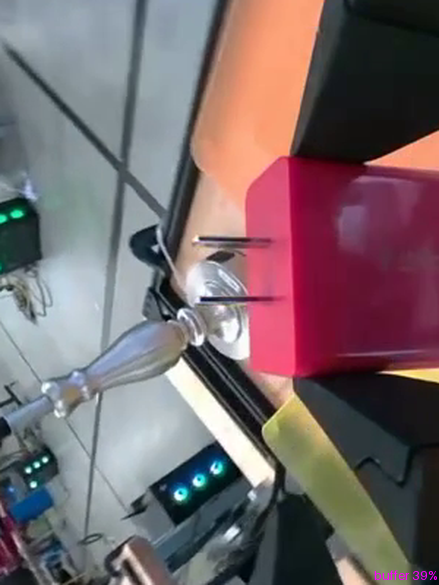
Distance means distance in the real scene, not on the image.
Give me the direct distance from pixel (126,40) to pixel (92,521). about 5.05 metres
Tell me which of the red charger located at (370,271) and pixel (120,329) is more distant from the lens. pixel (120,329)
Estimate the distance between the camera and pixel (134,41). about 1.94 metres
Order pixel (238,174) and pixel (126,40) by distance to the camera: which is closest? pixel (238,174)
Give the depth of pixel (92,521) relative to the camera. about 5.32 metres
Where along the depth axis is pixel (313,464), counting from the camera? about 0.54 metres
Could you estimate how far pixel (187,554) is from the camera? about 2.19 metres
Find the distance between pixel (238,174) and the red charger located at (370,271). about 0.36 metres
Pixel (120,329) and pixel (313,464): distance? about 2.70 metres
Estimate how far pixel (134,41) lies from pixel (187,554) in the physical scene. about 2.27 metres
